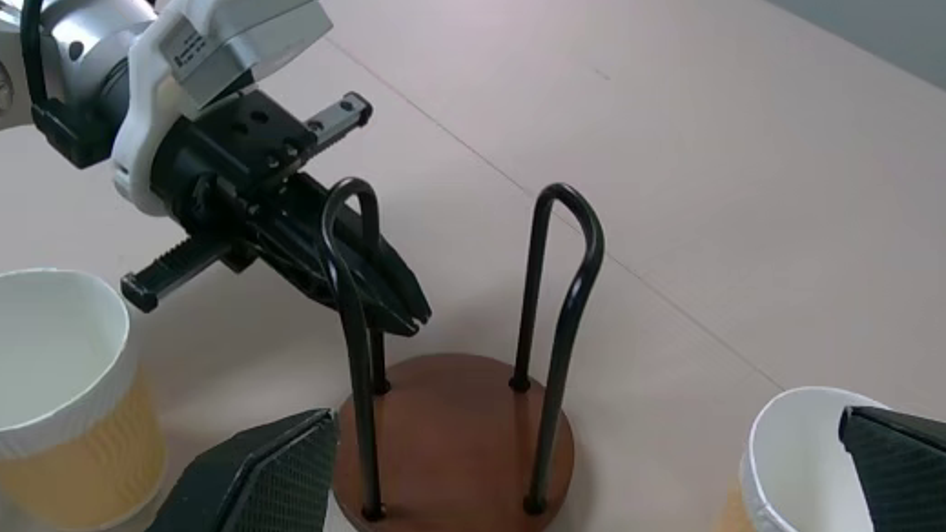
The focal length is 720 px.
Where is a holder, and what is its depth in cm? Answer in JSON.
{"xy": [469, 480], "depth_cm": 30.7}
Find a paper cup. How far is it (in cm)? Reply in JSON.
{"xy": [10, 330], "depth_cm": 26.1}
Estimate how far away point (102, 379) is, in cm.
22.9
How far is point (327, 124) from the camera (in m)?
0.28
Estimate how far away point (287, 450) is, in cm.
8.2
